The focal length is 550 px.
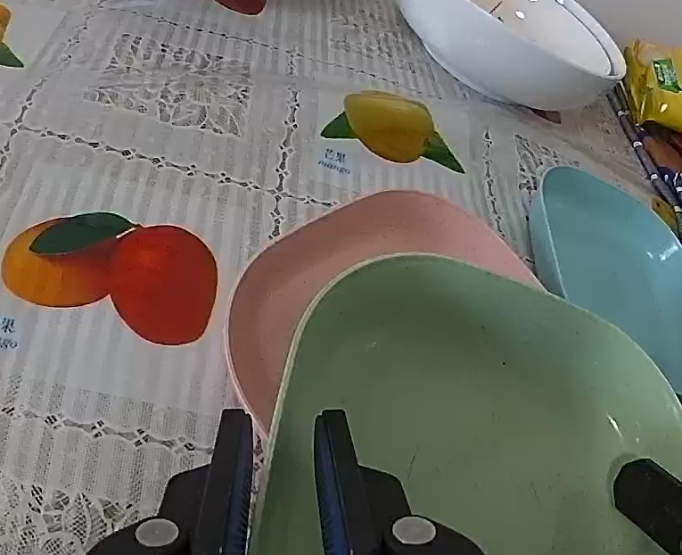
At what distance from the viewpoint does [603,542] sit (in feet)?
0.474

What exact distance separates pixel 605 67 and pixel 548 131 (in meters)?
0.078

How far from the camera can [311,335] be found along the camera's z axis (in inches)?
5.36

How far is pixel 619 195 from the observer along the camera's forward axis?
1.056 ft

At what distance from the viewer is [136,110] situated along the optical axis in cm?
24.0

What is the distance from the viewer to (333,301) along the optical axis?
14.1 cm

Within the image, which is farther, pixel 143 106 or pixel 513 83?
pixel 513 83

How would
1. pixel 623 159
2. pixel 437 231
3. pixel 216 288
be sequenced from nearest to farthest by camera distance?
pixel 216 288, pixel 437 231, pixel 623 159

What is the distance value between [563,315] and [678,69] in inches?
16.39

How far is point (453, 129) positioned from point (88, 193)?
205 mm

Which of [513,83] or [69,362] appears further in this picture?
[513,83]

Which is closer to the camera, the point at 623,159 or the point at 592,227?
the point at 592,227

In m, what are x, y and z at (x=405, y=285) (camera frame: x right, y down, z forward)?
(0.019, 0.002, 0.158)

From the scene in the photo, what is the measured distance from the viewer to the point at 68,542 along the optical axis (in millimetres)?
138

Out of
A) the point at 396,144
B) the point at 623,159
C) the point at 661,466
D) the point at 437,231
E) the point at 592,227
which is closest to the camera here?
the point at 661,466

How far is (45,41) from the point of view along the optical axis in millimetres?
244

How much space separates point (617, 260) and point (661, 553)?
0.221m

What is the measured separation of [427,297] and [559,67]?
0.747ft

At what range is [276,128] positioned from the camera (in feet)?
0.866

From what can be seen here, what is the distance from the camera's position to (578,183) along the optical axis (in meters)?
0.311

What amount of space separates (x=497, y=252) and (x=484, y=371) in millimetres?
79

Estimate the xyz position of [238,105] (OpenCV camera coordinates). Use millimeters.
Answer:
(-50, -87, 264)

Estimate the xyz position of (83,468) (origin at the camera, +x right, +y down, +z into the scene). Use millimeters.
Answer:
(-80, 61, 152)
